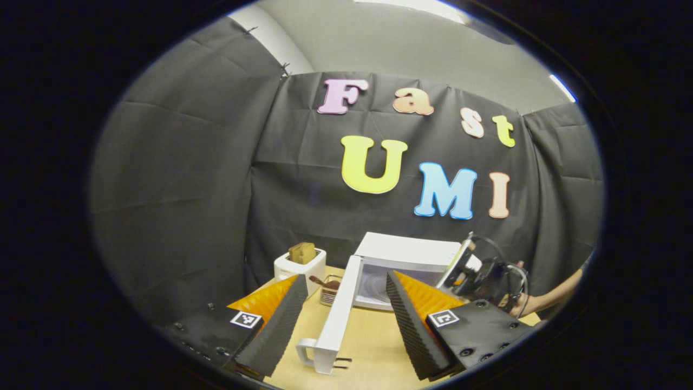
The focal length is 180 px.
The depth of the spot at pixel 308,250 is 605 millimeters.
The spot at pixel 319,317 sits 444 millimeters from the camera.
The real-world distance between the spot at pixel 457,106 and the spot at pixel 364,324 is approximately 1397 millimeters.
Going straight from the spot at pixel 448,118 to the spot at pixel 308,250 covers 1121 millimeters.
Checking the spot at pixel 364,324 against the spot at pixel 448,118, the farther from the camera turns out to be the spot at pixel 448,118.
